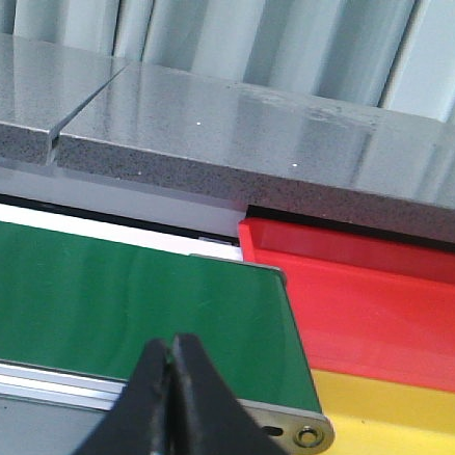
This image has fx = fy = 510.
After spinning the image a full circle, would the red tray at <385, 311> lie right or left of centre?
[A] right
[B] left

A

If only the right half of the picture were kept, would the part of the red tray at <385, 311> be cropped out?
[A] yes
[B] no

B

